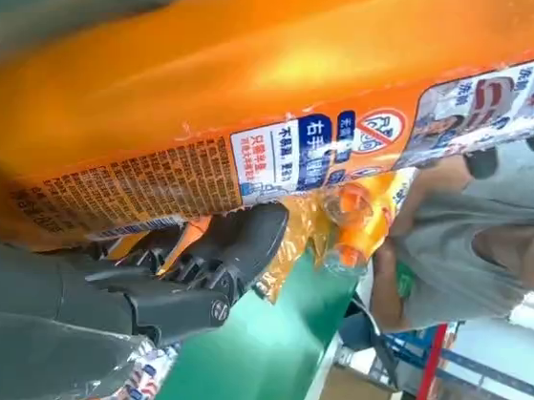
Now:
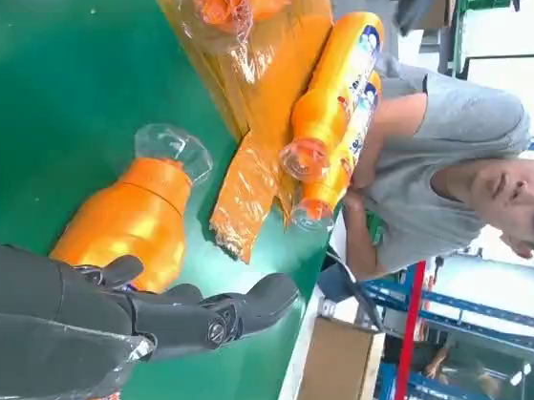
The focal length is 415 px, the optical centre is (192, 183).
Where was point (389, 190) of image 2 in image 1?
[425, 243]
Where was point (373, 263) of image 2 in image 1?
[398, 316]
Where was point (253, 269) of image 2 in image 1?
[278, 310]
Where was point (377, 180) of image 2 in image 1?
[414, 231]
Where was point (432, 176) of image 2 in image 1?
[474, 236]
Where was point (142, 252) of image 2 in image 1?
hidden
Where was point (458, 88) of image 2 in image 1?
[514, 149]
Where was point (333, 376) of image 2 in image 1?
out of view
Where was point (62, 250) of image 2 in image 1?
hidden
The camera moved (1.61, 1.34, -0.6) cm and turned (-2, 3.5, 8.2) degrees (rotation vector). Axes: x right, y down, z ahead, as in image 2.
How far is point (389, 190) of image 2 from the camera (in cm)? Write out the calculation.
In image 1: (425, 243)
Lens distortion: small
Corrected for the turn = (425, 243) rotated by (2, -3.5, -8.2) degrees = (397, 196)
Parallax in x = 397 - 389 = 8 px, too small to triangulate
Estimated depth: about 85.8 cm
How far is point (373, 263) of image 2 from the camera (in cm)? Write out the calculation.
In image 1: (398, 316)
Lens distortion: small
Corrected for the turn = (398, 316) rotated by (2, -3.5, -8.2) degrees = (381, 269)
Parallax in x = 381 - 373 = 8 px, too small to triangulate
Estimated depth: about 96.8 cm
